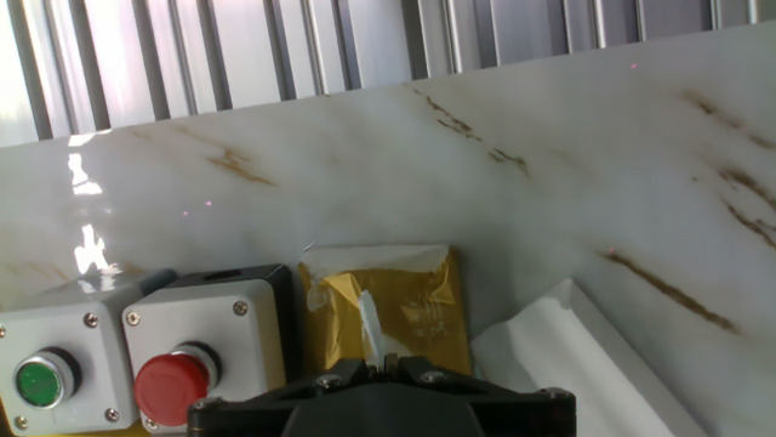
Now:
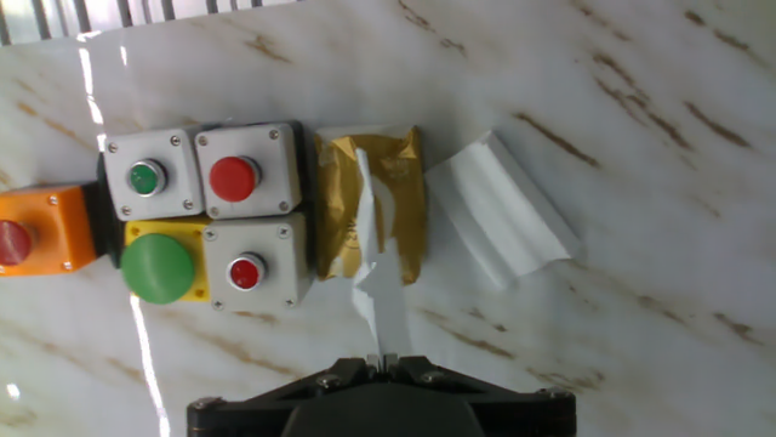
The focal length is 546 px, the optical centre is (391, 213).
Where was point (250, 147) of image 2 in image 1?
[204, 327]
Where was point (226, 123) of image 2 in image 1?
[179, 271]
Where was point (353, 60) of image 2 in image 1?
[363, 180]
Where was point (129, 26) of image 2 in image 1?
[47, 138]
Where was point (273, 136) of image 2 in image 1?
[240, 310]
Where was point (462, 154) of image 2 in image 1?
[530, 314]
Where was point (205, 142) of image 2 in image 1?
[136, 321]
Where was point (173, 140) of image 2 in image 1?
[89, 319]
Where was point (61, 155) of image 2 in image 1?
out of view
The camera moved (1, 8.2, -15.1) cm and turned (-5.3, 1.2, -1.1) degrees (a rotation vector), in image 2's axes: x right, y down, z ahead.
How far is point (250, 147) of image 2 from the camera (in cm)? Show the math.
In image 1: (204, 327)
Lens distortion: small
With the camera's turn undone = (204, 327) rotated by (5.3, -1.2, 1.1) degrees = (192, 272)
Parallax in y = 272 − 147 = 125 px
Pixels from centre = 272 − 213 = 59 px
Depth = (focal length × move down − pixels from centre × move ahead) ÷ parallax = (546 × 8.2 − 59 × (-15.1)) ÷ 125 = (4477.2 − (-890.9)) ÷ 125 = 5368.1 ÷ 125 = 42.9 cm
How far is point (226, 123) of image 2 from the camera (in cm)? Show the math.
In image 1: (179, 271)
Lens distortion: small
With the camera's turn undone = (179, 271) rotated by (5.3, -1.2, 1.1) degrees = (166, 216)
Parallax in y = 216 − 123 = 93 px
Pixels from centre = 216 − 213 = 3 px
Depth = (focal length × move down − pixels from centre × move ahead) ÷ parallax = (546 × 8.2 − 3 × (-15.1)) ÷ 93 = (4477.2 − (-45.3)) ÷ 93 = 4522.5 ÷ 93 = 48.6 cm
